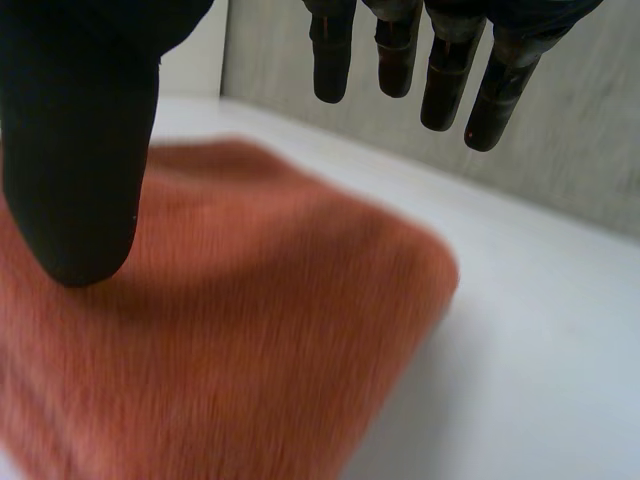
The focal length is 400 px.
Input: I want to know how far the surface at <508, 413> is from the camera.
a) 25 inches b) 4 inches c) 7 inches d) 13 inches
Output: c
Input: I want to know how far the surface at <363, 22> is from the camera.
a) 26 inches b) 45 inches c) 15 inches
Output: a
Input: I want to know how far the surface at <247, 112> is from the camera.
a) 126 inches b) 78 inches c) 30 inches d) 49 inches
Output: c
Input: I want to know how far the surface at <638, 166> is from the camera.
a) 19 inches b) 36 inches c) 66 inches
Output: a
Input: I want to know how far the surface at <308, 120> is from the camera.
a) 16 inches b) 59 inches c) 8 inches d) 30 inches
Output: d
